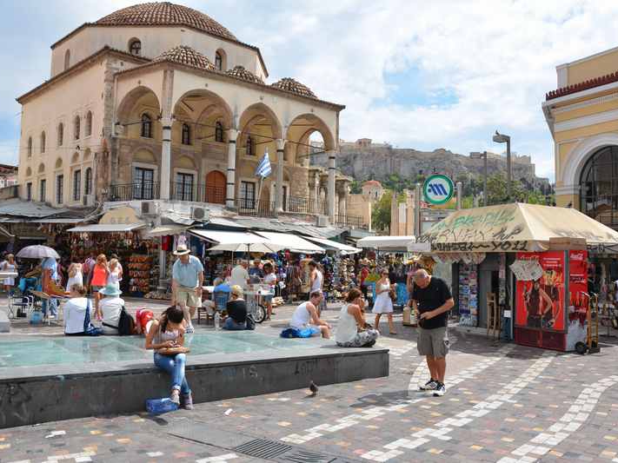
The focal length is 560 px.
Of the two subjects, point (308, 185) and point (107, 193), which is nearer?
point (107, 193)

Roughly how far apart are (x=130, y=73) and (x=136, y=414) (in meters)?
21.4

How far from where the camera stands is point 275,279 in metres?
16.6

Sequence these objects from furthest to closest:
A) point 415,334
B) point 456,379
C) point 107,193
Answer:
point 107,193 > point 415,334 > point 456,379

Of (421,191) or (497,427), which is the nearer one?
(497,427)

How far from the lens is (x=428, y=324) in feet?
23.9

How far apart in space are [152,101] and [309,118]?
25.9ft

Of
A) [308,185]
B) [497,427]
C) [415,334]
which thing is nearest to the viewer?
[497,427]

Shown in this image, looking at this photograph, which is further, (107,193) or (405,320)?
(107,193)

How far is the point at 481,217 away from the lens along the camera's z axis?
13274 mm

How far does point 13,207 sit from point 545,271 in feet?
87.7

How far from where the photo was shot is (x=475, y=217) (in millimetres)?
13494

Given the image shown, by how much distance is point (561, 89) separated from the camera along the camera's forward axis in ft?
66.4

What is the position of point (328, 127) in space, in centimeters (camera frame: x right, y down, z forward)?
(101, -550, 2953)

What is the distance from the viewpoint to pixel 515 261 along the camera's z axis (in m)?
11.8

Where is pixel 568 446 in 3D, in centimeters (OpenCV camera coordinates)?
(245, 203, 525)

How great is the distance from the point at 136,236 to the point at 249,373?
15.7m

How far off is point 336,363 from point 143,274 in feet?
47.6

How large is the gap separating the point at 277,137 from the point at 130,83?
710 centimetres

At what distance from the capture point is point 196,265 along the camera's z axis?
10.0 meters

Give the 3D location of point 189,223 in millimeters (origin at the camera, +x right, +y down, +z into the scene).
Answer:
(-4160, -271, 19522)

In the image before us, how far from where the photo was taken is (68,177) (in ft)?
92.7

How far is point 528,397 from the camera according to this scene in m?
7.18
